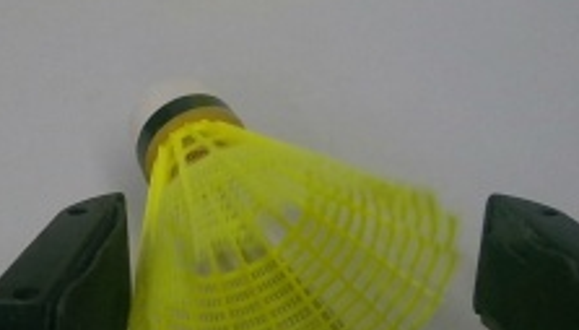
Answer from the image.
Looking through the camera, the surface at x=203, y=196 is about 11 cm away.
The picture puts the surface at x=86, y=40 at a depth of 18 cm.
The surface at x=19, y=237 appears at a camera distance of 14 cm.
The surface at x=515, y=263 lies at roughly 9 cm from the camera.
